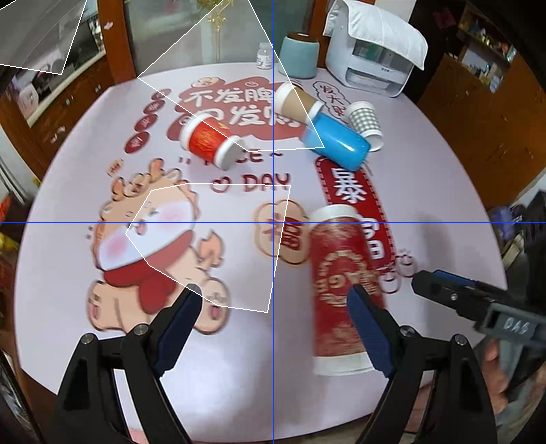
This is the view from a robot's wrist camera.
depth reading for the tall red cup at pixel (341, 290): 178 millimeters
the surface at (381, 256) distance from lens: 271 millimeters
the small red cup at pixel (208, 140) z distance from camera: 262 millimeters
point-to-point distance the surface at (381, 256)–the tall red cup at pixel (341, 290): 134 millimeters
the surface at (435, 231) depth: 306 millimeters
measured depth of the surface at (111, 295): 208 millimeters
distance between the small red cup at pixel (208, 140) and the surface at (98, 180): 236 millimeters
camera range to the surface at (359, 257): 190 millimeters
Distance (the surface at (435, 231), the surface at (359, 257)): 250 millimeters
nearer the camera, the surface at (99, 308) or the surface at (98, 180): The surface at (99, 308)
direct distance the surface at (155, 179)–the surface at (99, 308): 214 millimeters
